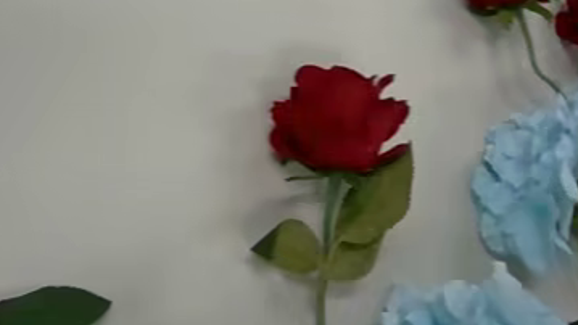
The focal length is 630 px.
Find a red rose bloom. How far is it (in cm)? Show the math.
Location: (337, 116)
Endpoints: (273, 115), (403, 121)
Size in the image = √((403 - 273)² + (121 - 115)²) = 130 px
True size ≈ 8.2 cm
Distance from the camera = focal length · true size / size in the image = 630 · 8.2 / 130 = 39.7 cm
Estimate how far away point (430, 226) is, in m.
0.467
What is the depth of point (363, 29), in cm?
48.0
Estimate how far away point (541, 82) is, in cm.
59.4
